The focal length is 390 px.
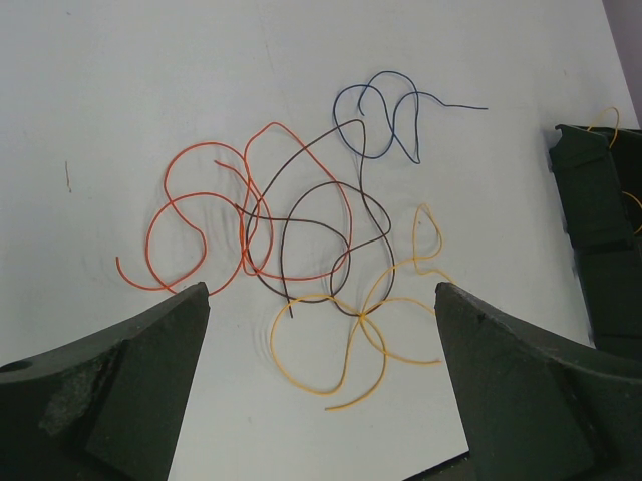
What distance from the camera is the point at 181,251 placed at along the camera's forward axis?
0.326 m

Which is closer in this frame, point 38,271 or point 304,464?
point 38,271

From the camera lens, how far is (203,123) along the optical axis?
1.164ft

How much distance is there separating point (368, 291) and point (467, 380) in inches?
10.91

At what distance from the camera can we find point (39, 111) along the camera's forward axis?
30.2cm

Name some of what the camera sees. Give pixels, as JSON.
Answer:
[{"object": "dark cable", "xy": [321, 184]}, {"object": "red cable", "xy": [213, 145]}, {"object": "yellow cable", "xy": [361, 316]}, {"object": "blue cable", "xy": [381, 73]}]

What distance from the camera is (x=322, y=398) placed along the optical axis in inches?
13.88

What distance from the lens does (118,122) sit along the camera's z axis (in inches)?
12.78

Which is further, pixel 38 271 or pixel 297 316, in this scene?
pixel 297 316

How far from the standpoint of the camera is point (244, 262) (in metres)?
0.346

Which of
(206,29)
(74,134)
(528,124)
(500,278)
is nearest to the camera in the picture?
(74,134)

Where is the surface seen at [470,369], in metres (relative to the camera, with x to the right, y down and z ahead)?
(0.043, 0.037, 0.114)

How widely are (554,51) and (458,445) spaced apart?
1.962 feet

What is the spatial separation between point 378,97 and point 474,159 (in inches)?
5.86

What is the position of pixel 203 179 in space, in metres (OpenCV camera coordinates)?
(-0.107, -0.056, 0.345)

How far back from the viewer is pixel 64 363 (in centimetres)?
7.6

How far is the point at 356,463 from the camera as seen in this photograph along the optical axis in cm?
35.4

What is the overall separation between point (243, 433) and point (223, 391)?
0.126 ft
